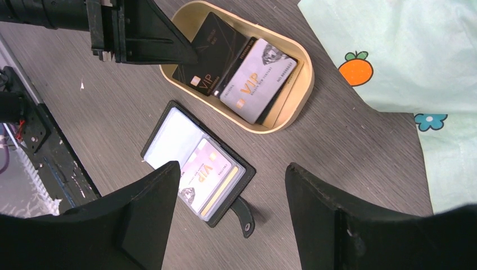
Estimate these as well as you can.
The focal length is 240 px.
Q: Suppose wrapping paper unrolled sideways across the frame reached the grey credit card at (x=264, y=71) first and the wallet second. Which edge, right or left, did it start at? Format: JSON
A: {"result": "right"}
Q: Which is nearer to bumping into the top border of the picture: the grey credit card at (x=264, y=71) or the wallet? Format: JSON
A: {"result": "the grey credit card"}
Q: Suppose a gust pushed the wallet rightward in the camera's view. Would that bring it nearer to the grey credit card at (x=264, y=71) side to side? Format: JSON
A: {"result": "yes"}
